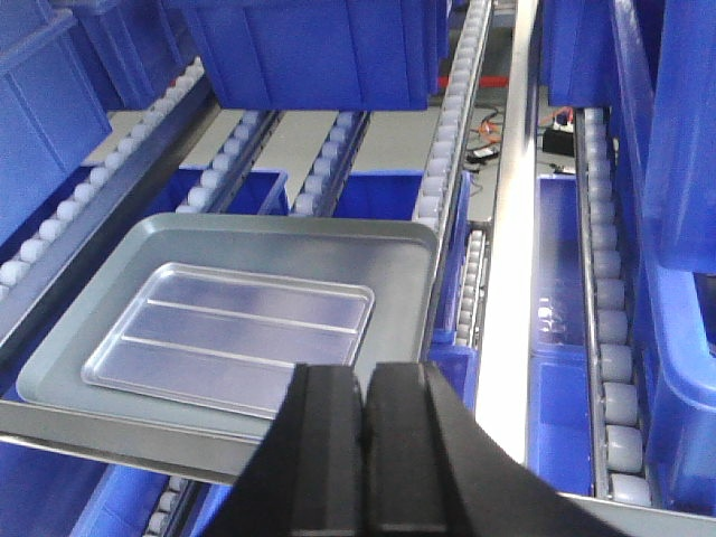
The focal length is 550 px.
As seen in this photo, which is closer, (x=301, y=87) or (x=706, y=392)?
(x=706, y=392)

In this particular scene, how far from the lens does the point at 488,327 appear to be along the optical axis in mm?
435

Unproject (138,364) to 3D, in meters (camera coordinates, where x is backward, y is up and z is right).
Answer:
(-0.469, -0.097, -0.184)

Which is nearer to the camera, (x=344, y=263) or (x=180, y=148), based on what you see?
(x=344, y=263)

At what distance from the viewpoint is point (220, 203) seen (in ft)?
2.366

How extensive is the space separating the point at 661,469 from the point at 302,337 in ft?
0.893

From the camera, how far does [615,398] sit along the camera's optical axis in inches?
16.36

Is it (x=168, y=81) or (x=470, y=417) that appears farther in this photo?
(x=168, y=81)

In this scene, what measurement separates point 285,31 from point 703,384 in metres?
0.618

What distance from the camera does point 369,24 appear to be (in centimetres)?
68.7

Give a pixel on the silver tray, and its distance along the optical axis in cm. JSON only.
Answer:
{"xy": [228, 330], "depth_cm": 48.7}

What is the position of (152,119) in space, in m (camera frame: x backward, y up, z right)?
(-0.760, 0.177, -0.278)

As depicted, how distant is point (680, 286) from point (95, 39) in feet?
2.616

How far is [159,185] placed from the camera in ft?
2.378

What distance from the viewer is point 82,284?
613 millimetres

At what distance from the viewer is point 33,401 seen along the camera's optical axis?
0.462m

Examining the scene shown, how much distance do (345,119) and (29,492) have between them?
80.2 centimetres

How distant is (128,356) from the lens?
0.479m
